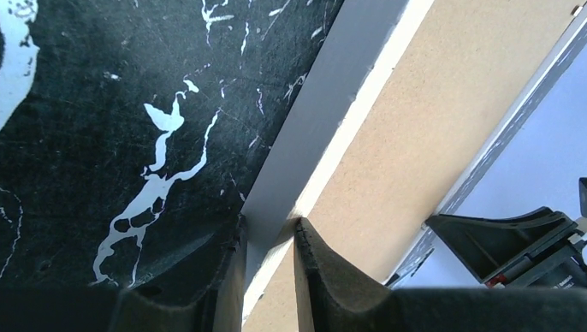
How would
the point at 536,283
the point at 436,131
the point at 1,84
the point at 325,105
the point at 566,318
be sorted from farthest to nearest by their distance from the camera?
1. the point at 536,283
2. the point at 436,131
3. the point at 325,105
4. the point at 1,84
5. the point at 566,318

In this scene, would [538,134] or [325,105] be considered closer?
[325,105]

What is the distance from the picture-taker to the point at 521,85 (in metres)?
0.374

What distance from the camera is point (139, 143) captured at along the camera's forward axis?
94mm

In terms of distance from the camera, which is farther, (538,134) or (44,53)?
(538,134)

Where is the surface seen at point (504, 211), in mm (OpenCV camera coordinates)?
(408, 89, 732)

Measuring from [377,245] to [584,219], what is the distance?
211 mm

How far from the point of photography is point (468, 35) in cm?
20.4

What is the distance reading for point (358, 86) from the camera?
0.123 meters

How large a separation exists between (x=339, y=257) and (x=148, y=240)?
64mm

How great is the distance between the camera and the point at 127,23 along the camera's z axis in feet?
0.244

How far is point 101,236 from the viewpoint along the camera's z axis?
103 millimetres

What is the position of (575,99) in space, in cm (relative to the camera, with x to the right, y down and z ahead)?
(48.5, -11.4, 66.0)

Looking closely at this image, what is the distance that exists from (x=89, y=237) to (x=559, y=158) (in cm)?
78.7

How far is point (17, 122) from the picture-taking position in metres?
0.070

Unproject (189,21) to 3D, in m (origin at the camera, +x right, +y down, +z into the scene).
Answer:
(-0.024, -0.033, 0.085)

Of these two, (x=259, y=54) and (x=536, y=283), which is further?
(x=536, y=283)

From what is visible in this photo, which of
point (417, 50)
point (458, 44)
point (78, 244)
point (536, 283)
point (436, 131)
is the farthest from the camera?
point (536, 283)

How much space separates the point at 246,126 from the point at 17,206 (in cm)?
6.6

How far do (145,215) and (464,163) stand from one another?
14.65 inches

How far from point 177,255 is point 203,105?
6.4cm

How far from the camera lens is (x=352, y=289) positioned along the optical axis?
0.075 meters

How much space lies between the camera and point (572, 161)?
0.668m
